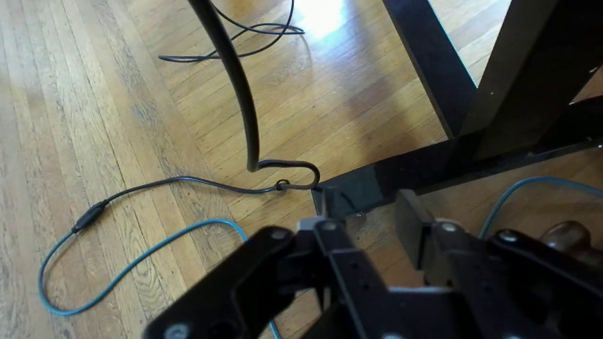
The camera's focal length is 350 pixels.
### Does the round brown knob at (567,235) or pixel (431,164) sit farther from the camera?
Pixel (431,164).

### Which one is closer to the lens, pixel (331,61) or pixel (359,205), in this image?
Pixel (359,205).

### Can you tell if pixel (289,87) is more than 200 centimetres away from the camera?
No.

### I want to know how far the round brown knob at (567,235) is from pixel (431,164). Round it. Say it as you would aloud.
Thirty-nine centimetres.

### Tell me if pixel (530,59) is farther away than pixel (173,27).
No.

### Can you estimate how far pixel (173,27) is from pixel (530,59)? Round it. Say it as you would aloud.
One hundred four centimetres.

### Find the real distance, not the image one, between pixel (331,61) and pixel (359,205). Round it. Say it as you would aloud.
Forty-four centimetres.

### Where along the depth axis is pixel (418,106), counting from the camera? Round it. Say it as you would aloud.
Seventy-eight centimetres.

